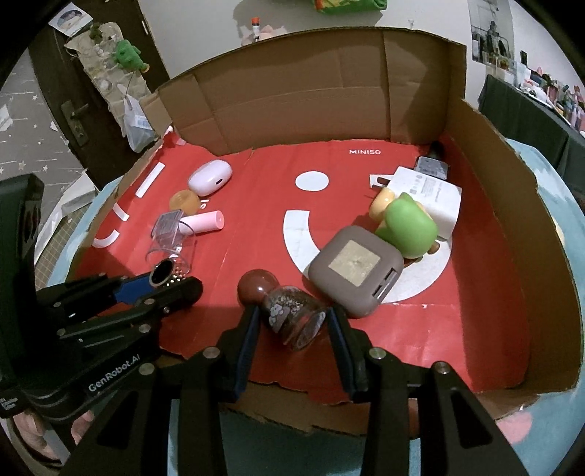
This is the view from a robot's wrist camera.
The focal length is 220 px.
**Which side of the round brown cap at x=255, y=285, right or left, should a spoon go if it must sit between the round brown cap at x=255, y=285 and the white charger in the picture?**
right

**Which way, rightward or leftward in the camera's view, must the white charger be slid to knock into the round brown cap at x=255, y=285?**
leftward

**Turn the image upside down: which of the round brown cap at x=255, y=285 or the white charger would now appear lower?**
the white charger

